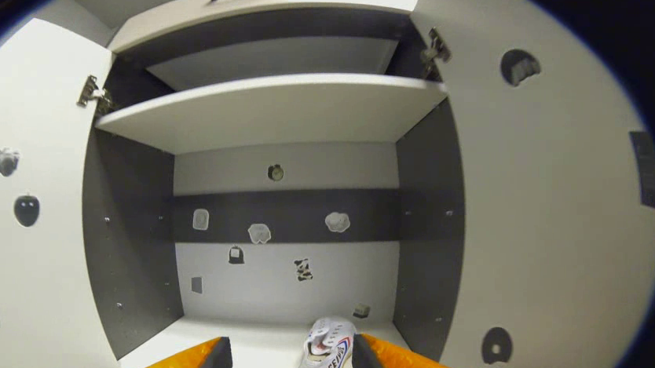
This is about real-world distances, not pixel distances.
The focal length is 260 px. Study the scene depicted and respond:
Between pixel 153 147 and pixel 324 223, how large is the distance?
403 mm

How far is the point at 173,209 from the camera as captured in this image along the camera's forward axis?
49.6 centimetres

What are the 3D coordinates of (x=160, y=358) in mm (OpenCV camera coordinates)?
(-257, 304, 237)

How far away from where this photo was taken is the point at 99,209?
0.254 m

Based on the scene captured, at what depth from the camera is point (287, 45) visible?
396 millimetres

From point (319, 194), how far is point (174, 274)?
1.264ft

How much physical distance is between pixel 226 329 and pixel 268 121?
0.461 m

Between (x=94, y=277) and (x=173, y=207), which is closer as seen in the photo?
(x=94, y=277)

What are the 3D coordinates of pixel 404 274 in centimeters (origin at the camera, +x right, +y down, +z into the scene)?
(15.6, 19.2, 45.0)

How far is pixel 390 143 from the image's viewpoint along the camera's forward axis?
54.3 cm

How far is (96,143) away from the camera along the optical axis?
0.830 ft

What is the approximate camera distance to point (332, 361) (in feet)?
0.844

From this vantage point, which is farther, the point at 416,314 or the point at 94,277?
the point at 416,314

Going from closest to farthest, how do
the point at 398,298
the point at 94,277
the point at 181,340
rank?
the point at 94,277 < the point at 181,340 < the point at 398,298

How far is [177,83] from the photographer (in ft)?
1.533

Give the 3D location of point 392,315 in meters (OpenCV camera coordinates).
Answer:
(0.155, 0.317, 0.475)

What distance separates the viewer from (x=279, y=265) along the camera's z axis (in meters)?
0.491

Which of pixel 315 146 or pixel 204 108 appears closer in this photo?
pixel 204 108

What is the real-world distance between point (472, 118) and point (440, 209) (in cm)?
15.7

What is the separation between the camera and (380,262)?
499 mm

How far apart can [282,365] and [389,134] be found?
0.496 metres

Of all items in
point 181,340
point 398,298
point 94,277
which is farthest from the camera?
point 398,298

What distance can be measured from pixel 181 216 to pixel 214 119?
291mm
